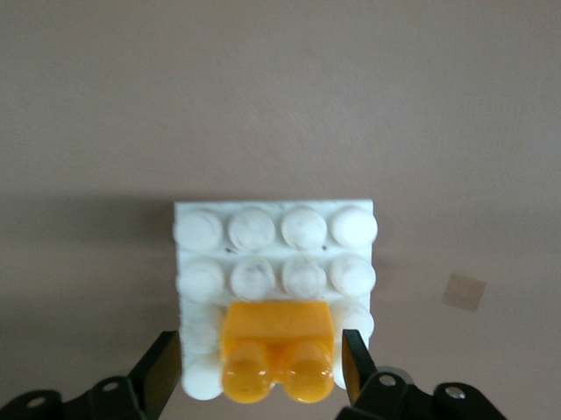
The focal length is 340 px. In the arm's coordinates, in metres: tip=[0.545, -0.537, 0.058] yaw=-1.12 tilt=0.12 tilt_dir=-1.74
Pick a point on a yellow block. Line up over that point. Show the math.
Yellow block: at (276, 345)
Where the gripper would land: (260, 316)
Gap right in the picture ≈ 0.008 m
Gap up in the picture ≈ -0.009 m
Picture right, in the arm's axes = (cos(yaw), sin(yaw)) = (cos(-1.12), sin(-1.12)) = (0.436, -0.900)
Picture up, in the arm's axes = (-sin(yaw), cos(yaw)) = (0.900, 0.436)
Move = gap right * picture right + gap up * picture up = 0.008 * (0.436, -0.900) + (-0.009) * (0.900, 0.436) = (-0.005, -0.011) m
Goal = tip + move = (0.545, -0.537) + (-0.005, -0.011) = (0.540, -0.548) m
Length of the move = sqrt((-0.005)^2 + (-0.011)^2) = 0.012 m
Lined up to begin with (within 0.02 m)? 0.012 < 0.02, so yes
